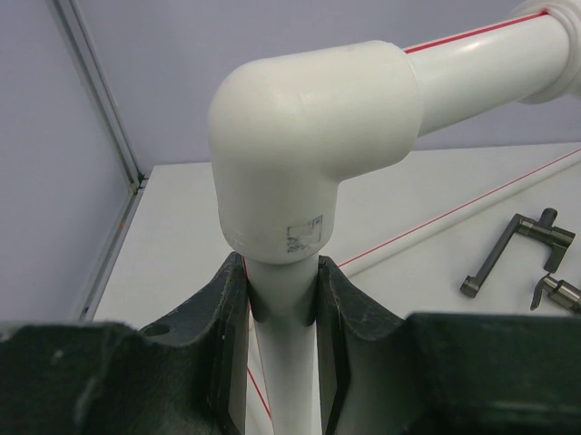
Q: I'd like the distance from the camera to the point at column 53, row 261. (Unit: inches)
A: 19.1 in
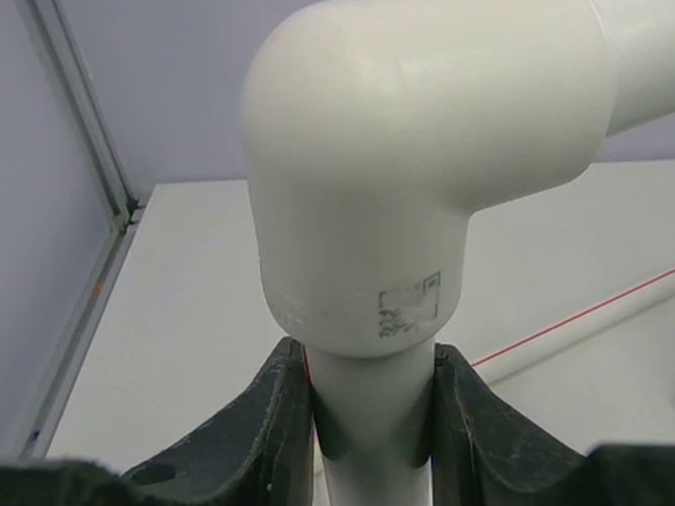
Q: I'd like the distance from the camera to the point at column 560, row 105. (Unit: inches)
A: 3.4 in
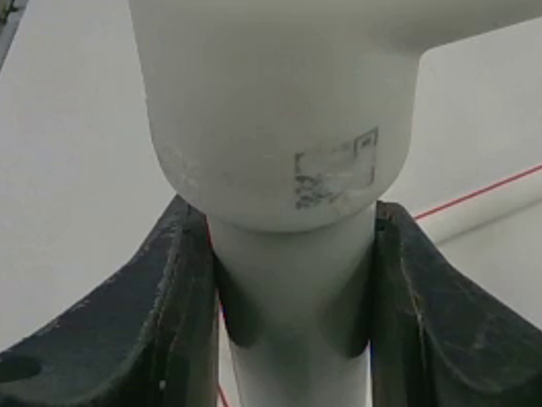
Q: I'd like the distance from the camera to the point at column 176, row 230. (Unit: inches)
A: 5.0 in
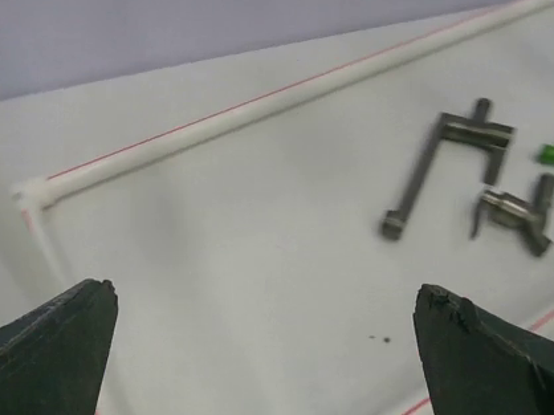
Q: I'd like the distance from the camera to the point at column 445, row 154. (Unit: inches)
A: 23.0 in
